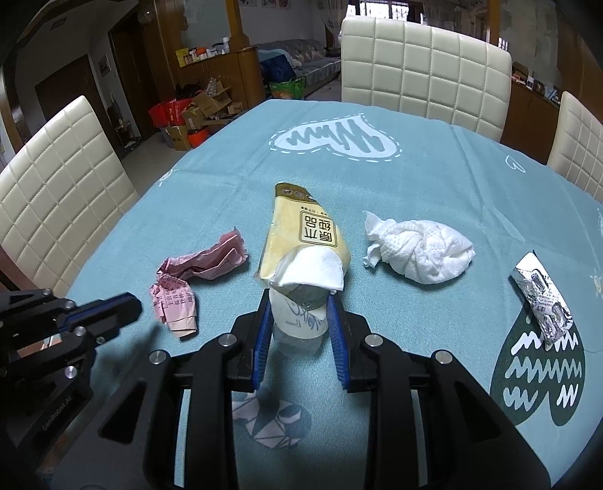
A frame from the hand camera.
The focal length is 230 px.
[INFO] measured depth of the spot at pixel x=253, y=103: 1866 millimeters
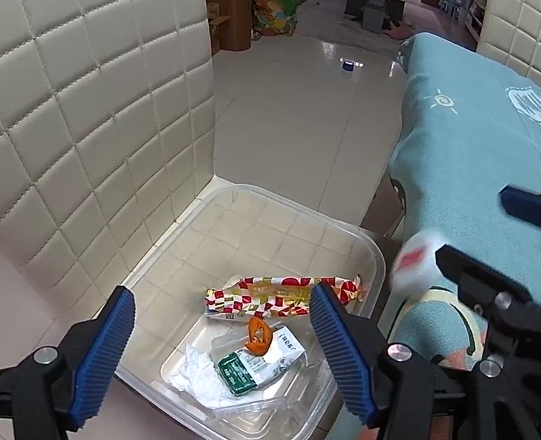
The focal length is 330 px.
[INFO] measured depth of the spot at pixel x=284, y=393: 376 millimeters
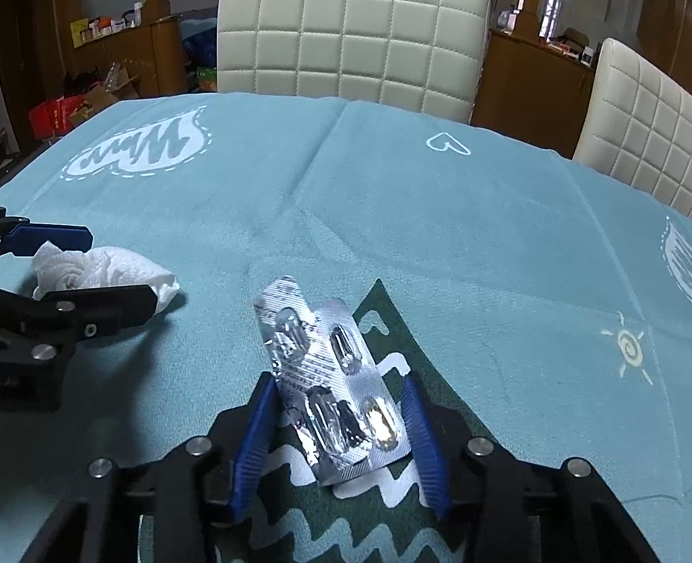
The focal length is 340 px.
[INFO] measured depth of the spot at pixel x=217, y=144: 263 millimeters
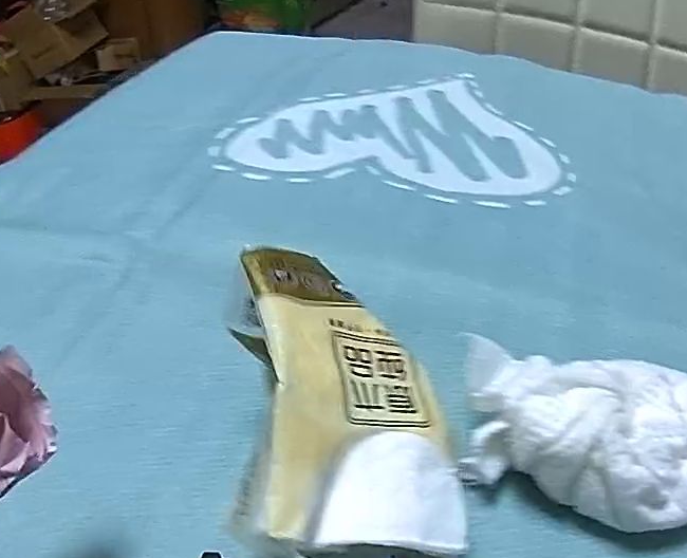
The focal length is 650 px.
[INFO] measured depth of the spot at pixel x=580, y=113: 350 millimeters
